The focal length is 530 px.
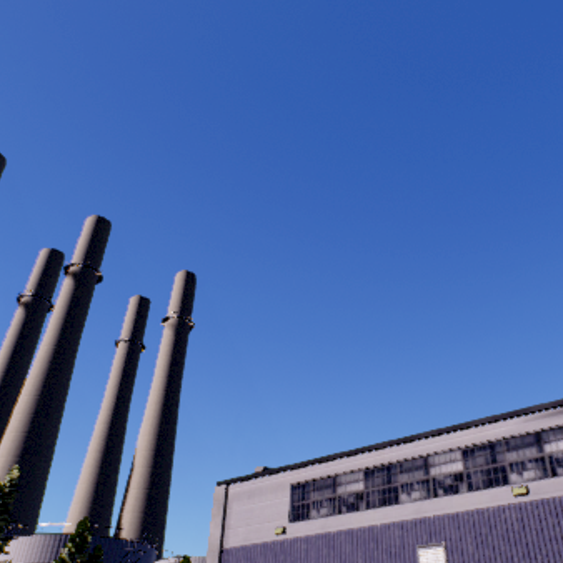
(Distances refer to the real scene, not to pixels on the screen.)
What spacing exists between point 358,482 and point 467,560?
192 inches

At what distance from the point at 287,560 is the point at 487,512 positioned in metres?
7.95

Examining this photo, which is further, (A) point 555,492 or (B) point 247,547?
(B) point 247,547

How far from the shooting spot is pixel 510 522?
14.8 m

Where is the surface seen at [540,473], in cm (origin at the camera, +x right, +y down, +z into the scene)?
(781, 581, 1496)

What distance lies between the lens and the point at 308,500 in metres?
20.2

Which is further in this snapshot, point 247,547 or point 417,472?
point 247,547

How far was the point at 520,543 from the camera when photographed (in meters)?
14.3

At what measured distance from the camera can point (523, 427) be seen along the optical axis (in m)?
15.8

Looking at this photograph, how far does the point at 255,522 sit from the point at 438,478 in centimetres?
814

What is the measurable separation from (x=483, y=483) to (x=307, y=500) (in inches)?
282

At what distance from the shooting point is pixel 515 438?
52.3ft

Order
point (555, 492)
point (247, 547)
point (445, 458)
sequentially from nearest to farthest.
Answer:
1. point (555, 492)
2. point (445, 458)
3. point (247, 547)

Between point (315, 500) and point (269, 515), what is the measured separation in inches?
88.2

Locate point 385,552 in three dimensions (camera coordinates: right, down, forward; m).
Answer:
(3.53, 8.98, 16.96)

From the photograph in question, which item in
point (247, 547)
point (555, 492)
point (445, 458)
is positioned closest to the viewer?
point (555, 492)

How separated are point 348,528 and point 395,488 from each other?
7.22 ft

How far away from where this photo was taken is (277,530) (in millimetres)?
20133

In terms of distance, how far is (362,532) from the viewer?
17879mm

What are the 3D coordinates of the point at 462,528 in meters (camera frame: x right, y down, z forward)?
(5.65, 7.68, 15.62)

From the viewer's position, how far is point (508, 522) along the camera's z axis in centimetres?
1480

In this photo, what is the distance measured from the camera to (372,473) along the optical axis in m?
18.9
